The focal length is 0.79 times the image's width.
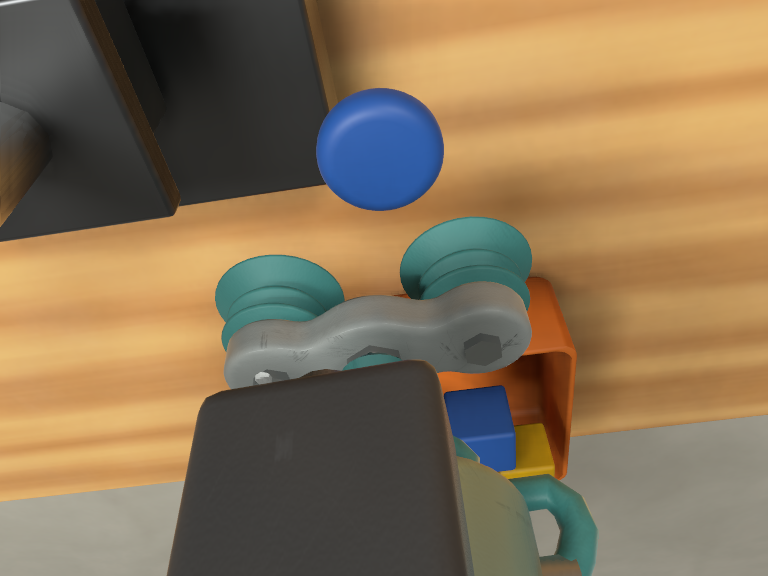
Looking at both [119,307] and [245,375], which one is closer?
[245,375]

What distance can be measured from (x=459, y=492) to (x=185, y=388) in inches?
11.87

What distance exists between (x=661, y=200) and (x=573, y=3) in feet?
0.332

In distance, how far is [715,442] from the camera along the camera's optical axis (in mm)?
1757

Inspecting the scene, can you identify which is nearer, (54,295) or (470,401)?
(470,401)

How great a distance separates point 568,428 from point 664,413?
11.4 centimetres

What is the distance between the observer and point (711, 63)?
23.2 cm

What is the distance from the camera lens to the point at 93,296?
300 mm

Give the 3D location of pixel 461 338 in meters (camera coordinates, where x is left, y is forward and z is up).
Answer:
(-0.017, 0.132, -0.011)

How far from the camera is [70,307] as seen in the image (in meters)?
0.305

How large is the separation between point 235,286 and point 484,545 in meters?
0.088

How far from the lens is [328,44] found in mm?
223

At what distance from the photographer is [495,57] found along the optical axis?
228 mm

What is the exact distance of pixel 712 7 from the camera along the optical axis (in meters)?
0.219

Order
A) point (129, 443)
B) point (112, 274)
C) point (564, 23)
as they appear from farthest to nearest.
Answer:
point (129, 443) > point (112, 274) > point (564, 23)

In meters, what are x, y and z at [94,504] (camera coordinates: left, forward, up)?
(0.889, 1.875, -0.665)

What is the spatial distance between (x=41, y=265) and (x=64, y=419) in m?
0.121

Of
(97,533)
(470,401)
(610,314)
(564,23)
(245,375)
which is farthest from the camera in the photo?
(97,533)

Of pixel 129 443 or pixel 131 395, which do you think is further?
pixel 129 443

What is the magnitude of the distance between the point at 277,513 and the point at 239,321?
0.263ft

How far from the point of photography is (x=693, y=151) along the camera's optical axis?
0.844 feet

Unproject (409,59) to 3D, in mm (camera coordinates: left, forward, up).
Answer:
(-10, 228, 85)

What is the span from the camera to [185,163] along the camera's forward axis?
0.217 m
